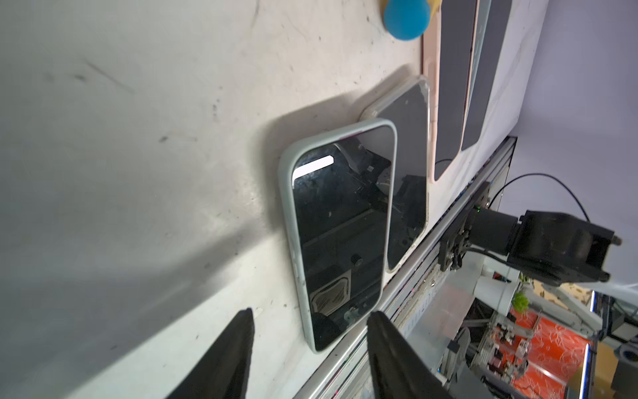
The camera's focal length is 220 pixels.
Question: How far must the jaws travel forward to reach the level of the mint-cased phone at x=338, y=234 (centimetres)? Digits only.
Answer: 4.8

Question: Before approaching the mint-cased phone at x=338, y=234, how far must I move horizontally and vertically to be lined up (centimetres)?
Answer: right: 1.5, then up: 0.8

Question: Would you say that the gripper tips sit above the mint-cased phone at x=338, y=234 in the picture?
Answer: no

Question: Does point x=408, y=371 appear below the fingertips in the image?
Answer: yes

